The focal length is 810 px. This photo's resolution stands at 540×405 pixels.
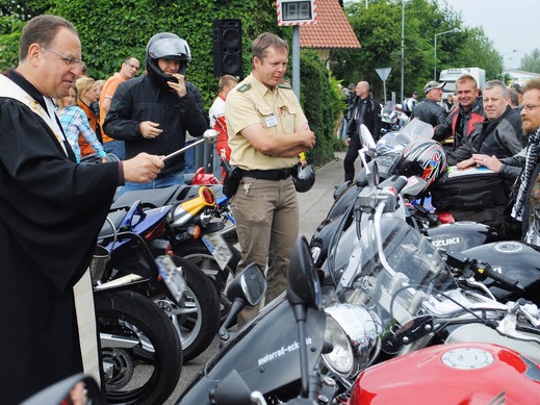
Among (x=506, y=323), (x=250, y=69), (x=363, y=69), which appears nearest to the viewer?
(x=506, y=323)

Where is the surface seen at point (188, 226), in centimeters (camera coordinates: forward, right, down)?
(523, -53, 16)

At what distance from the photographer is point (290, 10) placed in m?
10.0

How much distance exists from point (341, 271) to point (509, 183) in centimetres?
362

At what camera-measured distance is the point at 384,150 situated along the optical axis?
6.01 meters

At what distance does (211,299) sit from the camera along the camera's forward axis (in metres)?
4.91

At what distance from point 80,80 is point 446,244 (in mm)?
5512

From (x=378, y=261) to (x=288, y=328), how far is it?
88 centimetres

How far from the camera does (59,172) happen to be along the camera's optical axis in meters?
2.75

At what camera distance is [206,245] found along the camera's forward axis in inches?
209

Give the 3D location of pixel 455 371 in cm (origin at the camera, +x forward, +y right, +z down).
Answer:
(206, 47, 43)

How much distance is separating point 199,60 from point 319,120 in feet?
13.1

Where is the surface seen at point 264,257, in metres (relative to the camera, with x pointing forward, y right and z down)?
(4.99, -0.03, 0.34)

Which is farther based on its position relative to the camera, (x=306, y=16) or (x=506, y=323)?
(x=306, y=16)

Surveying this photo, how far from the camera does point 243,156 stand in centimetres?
499

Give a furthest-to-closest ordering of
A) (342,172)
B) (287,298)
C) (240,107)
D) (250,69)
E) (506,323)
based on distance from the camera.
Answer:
(342,172) > (250,69) > (240,107) > (506,323) > (287,298)

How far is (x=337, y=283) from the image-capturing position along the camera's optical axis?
2925 mm

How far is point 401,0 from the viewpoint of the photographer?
59968 millimetres

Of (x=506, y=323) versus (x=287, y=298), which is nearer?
(x=287, y=298)

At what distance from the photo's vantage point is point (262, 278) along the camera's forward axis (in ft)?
7.87

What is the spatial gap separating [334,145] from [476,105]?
517 inches

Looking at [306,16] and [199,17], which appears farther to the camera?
[199,17]

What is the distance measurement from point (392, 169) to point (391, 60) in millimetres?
42484
